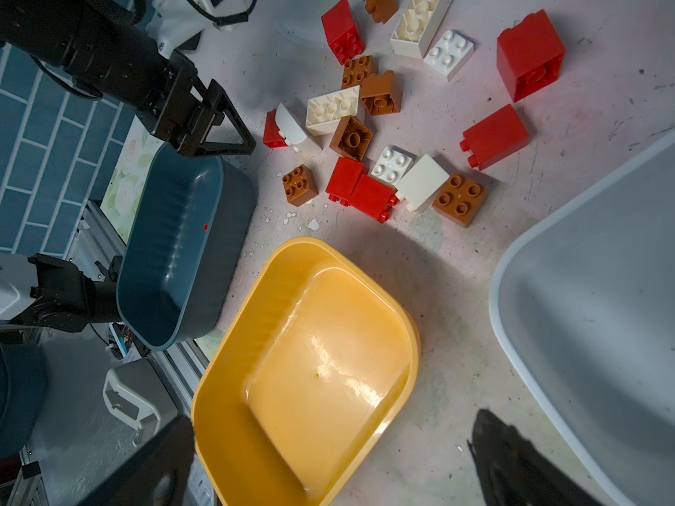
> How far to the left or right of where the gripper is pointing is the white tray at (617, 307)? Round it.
20 centimeters to the right
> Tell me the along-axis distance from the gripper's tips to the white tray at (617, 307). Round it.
approximately 10 centimeters
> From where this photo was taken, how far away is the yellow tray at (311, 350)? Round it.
approximately 31 centimeters
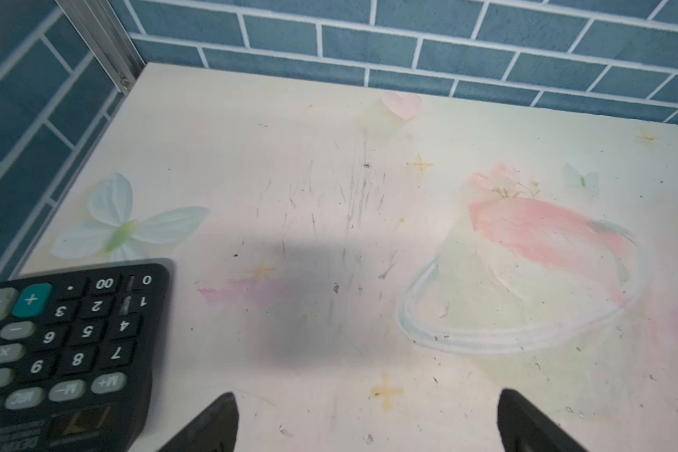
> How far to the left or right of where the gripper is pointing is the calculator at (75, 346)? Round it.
19 centimeters to the left
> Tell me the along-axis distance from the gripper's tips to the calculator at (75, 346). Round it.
approximately 7 centimeters
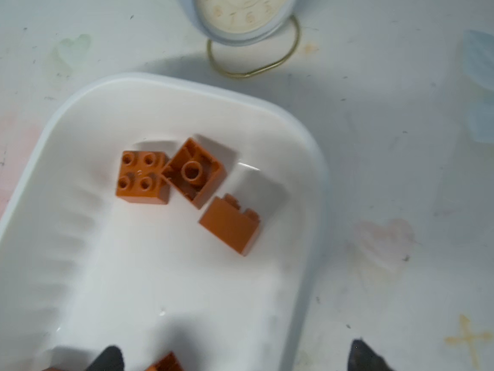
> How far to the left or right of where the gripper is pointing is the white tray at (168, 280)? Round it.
4 centimeters to the left
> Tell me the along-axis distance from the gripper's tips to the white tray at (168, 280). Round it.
approximately 9 centimeters
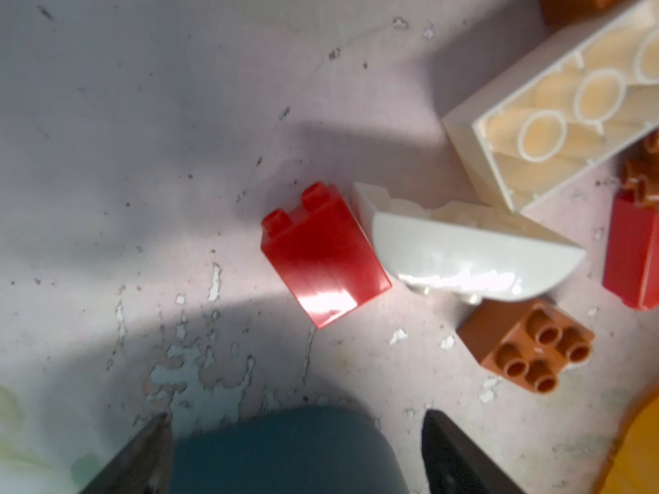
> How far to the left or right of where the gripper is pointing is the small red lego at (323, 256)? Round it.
1 centimeter to the right
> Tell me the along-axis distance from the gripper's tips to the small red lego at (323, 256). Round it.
approximately 3 centimeters
